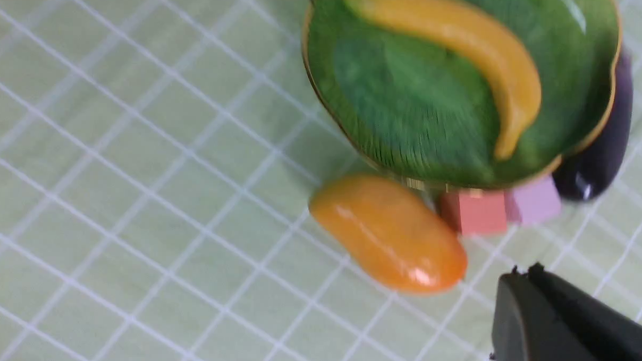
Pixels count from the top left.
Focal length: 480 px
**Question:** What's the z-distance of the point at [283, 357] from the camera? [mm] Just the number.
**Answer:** 355

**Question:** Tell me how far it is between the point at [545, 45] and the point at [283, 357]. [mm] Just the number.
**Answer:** 306

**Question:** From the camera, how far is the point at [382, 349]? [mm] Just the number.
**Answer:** 368

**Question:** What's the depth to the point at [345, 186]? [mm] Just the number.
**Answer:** 335

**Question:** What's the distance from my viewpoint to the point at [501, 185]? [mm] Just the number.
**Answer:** 338

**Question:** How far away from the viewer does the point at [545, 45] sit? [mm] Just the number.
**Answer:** 363

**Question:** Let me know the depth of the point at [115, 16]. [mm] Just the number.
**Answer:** 359

